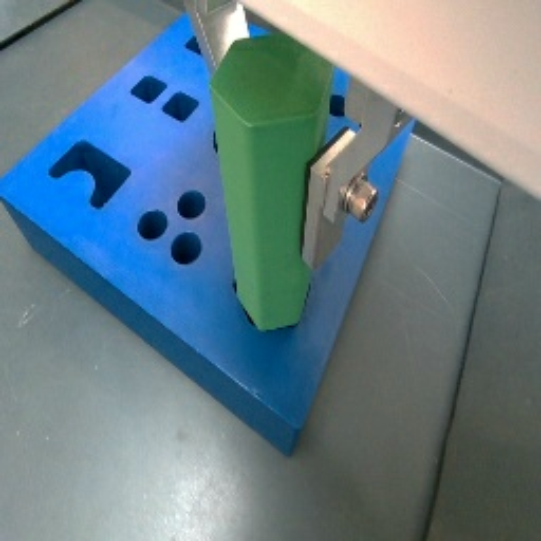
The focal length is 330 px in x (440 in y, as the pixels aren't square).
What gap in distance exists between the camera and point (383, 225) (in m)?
0.278

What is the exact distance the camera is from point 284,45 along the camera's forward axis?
0.395 ft

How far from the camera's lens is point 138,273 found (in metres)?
0.191

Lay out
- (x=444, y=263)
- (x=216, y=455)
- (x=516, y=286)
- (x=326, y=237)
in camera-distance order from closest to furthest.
1. (x=326, y=237)
2. (x=216, y=455)
3. (x=516, y=286)
4. (x=444, y=263)

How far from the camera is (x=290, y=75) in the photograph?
11.4cm

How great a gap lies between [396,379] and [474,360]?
0.052 metres

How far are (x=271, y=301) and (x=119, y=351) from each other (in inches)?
4.75

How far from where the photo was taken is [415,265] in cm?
26.2

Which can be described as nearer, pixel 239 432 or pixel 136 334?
pixel 239 432

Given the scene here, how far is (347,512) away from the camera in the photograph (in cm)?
18.7

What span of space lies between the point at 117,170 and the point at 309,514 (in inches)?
8.31

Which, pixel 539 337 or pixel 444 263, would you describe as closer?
pixel 539 337

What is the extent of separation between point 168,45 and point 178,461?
258 mm

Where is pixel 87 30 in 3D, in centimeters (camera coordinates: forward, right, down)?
(39.0, -21.1, -21.5)

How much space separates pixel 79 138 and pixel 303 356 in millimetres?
198

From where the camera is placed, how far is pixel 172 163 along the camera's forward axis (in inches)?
9.04

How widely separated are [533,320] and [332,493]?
0.151 meters

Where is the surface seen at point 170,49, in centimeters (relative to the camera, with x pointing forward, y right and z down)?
(29.0, -8.4, -14.7)

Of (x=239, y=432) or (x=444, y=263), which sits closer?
(x=239, y=432)

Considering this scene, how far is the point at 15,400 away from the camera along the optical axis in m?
0.207

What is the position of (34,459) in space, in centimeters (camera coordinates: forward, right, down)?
(19.3, -13.6, 8.4)

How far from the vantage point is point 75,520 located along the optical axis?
0.593ft

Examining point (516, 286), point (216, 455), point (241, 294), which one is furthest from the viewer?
point (516, 286)
